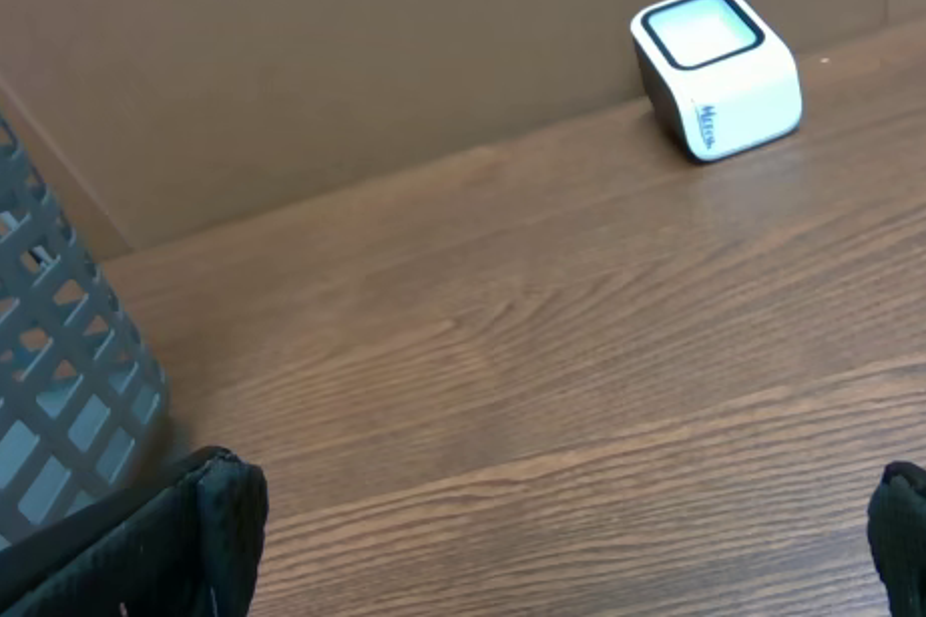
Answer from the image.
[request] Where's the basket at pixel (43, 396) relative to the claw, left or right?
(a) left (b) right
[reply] (a) left
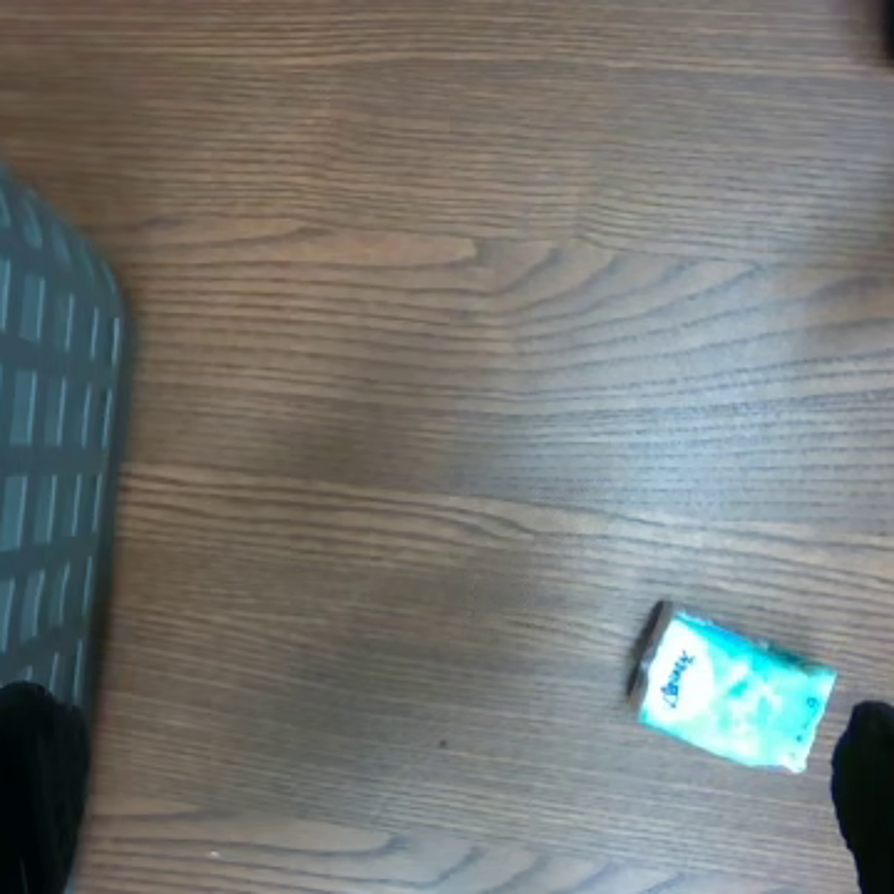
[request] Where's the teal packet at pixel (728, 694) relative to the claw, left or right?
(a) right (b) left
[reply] (a) right
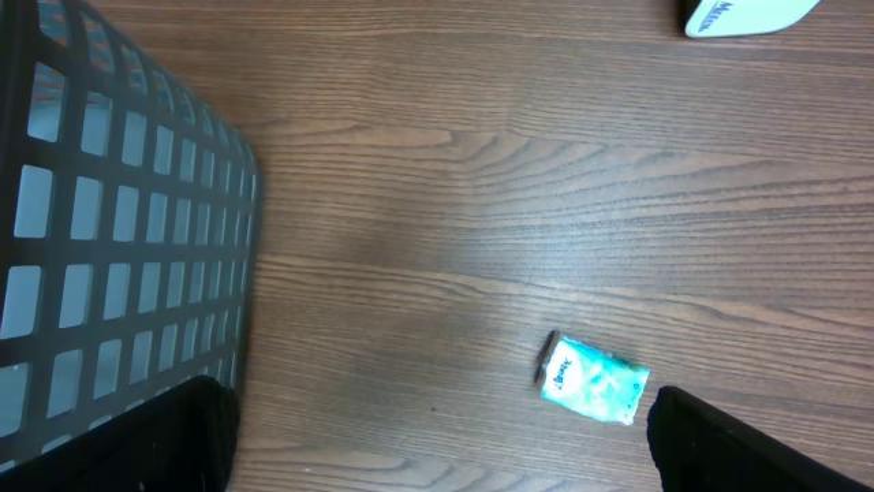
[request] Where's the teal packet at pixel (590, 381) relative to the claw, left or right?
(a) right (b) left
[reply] (a) right
